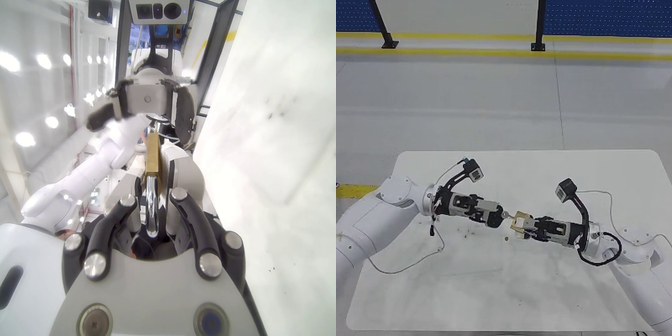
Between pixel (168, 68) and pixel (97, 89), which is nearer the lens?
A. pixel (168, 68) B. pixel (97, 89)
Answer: A.
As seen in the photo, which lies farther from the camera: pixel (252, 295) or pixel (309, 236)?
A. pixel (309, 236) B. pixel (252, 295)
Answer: B.
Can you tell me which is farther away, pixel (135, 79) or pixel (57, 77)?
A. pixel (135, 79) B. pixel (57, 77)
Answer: B.
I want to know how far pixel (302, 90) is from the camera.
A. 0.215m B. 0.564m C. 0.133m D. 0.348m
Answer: A.
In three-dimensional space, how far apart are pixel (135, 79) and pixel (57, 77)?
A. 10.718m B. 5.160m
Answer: B.
